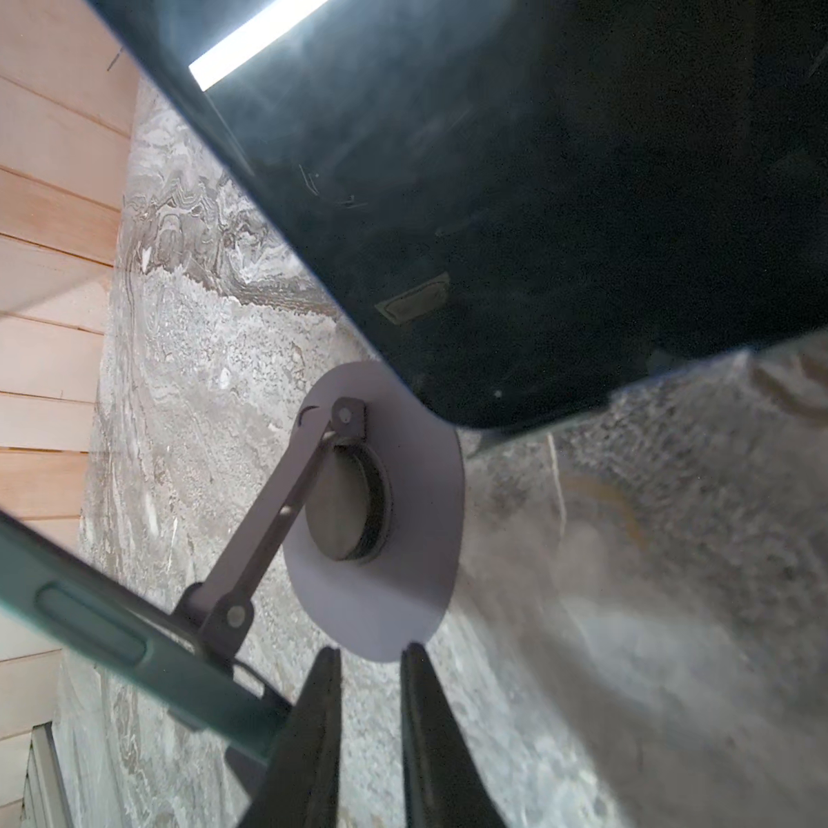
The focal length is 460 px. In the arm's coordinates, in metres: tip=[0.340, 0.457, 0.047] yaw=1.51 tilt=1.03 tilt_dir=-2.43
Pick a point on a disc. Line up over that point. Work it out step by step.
Disc: pixel (385, 501)
Going straight down, the gripper lands at: (457, 640)
Offset right in the picture ≈ -0.022 m
Offset up in the picture ≈ 0.032 m
Picture right, in the arm's axes = (cos(yaw), sin(yaw)) = (cos(1.51), sin(1.51)) = (0.061, 0.998)
Picture up, in the arm's axes = (-sin(yaw), cos(yaw)) = (-0.998, 0.061)
Move = offset right · picture right + offset up · picture up = -0.022 · (0.061, 0.998) + 0.032 · (-0.998, 0.061) = (-0.033, -0.020) m
Target = tip + move = (0.340, 0.457) + (-0.033, -0.020) = (0.307, 0.437) m
Distance to move = √((-0.033)² + (-0.020)²) = 0.039 m
Already lined up (within 0.02 m)? 0.039 ≥ 0.02, so no
